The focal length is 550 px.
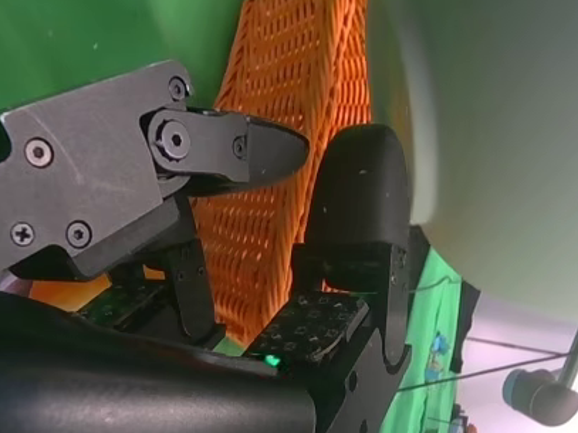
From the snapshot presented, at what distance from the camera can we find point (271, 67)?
0.35 metres

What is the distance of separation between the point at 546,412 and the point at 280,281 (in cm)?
132.4

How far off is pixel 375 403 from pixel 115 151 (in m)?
0.09

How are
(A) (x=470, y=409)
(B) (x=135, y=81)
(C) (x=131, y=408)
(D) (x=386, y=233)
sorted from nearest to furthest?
(C) (x=131, y=408)
(B) (x=135, y=81)
(D) (x=386, y=233)
(A) (x=470, y=409)

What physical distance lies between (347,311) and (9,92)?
0.16 meters

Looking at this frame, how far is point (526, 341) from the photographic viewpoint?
1788mm

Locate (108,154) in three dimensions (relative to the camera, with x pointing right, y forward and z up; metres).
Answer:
(-0.034, 0.109, 0.012)

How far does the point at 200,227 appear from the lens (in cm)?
33.5

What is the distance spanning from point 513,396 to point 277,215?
136.8 centimetres

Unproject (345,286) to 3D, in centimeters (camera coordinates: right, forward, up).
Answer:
(1.7, 16.2, -2.1)

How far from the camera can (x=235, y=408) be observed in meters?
0.08

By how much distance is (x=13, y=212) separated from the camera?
93mm

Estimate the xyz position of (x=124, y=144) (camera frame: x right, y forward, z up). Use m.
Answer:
(-0.032, 0.112, 0.014)

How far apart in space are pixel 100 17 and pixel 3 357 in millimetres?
236

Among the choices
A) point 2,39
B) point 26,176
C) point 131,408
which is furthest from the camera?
point 2,39

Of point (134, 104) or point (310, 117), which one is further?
point (310, 117)

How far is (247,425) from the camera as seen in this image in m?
0.08

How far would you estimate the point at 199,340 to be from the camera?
0.17m

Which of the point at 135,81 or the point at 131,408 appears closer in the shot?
the point at 131,408

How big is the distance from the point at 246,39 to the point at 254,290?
0.18 meters

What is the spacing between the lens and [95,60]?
26.6 centimetres

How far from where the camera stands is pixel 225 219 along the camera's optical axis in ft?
1.06
